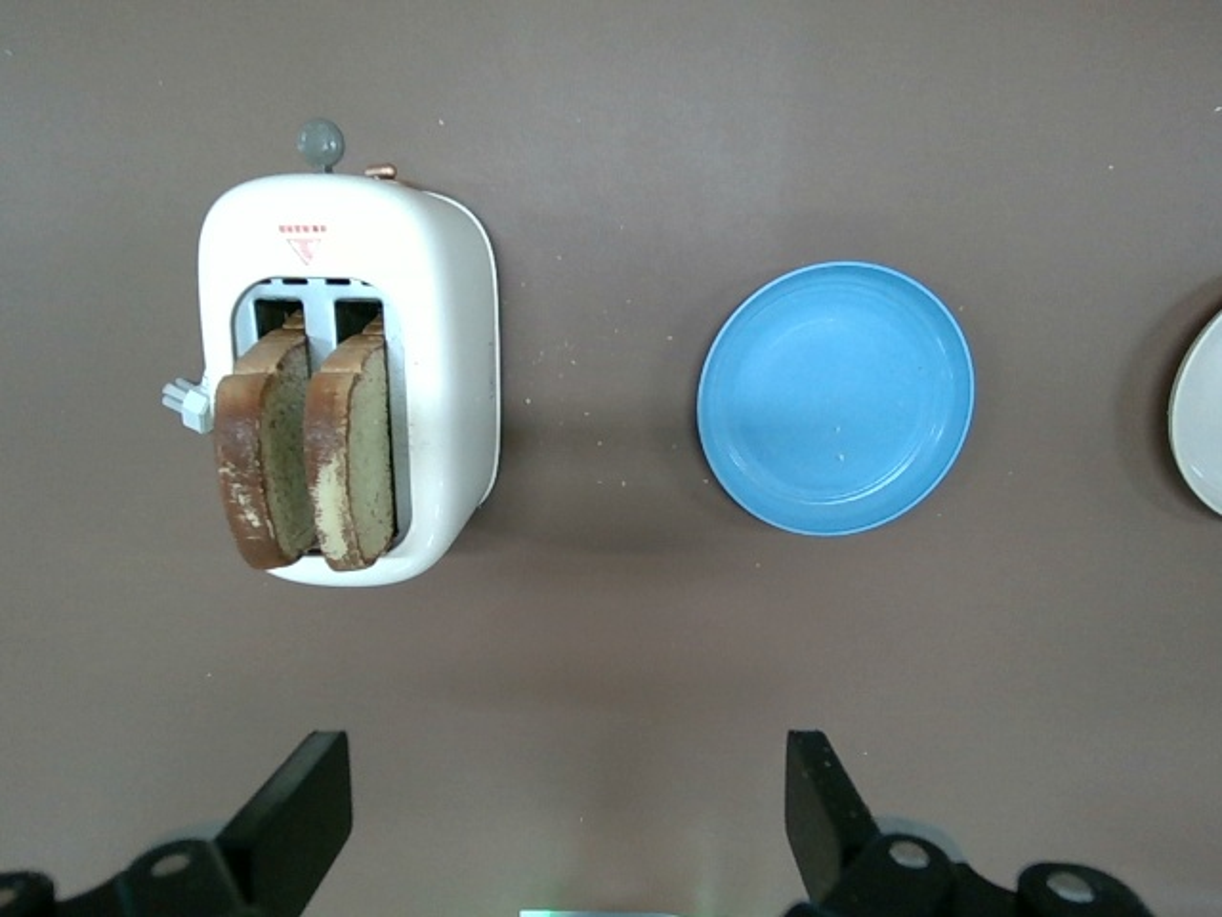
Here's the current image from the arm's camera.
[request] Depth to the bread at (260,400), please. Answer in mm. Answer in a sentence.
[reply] From the lens, the bread at (260,400) is about 330mm away.
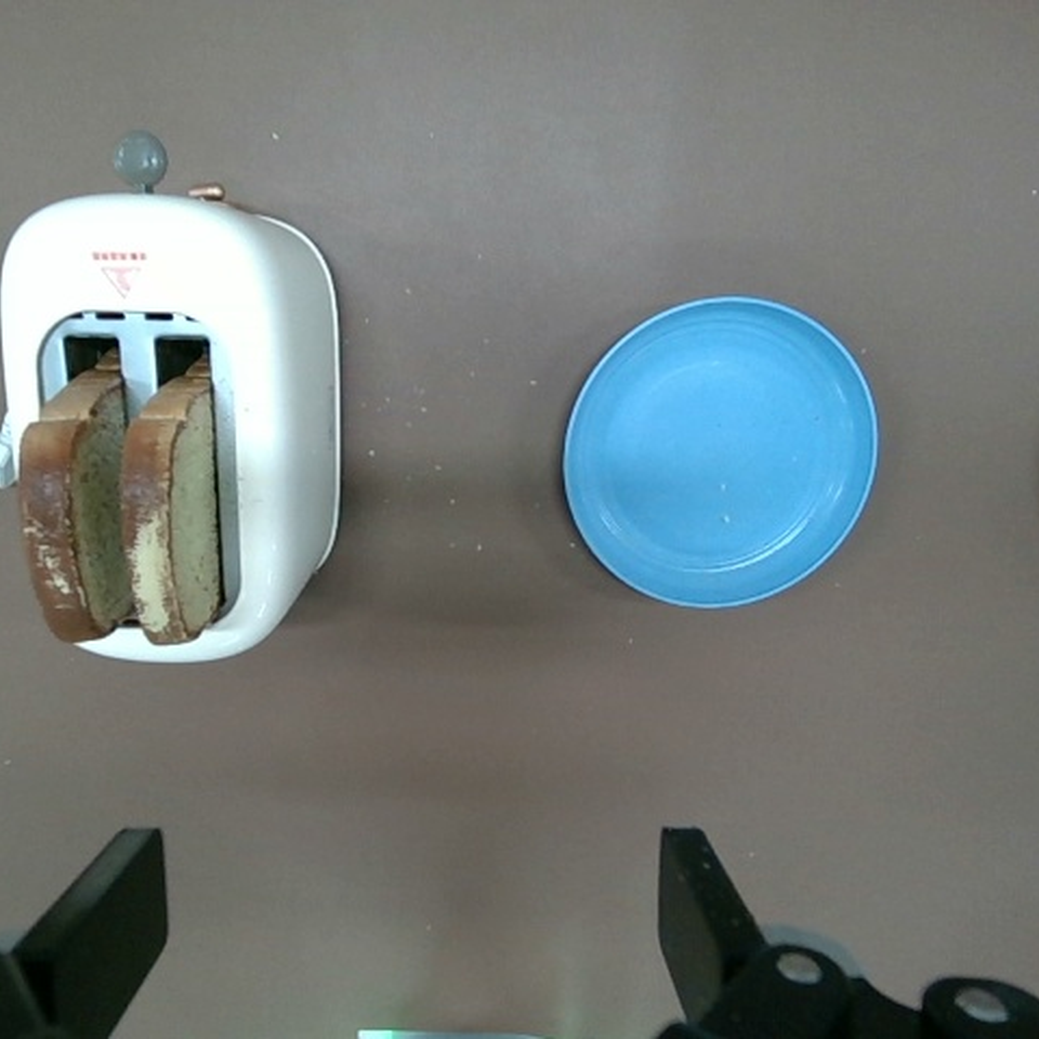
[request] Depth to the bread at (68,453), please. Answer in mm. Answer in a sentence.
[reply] From the lens, the bread at (68,453) is about 326mm away.
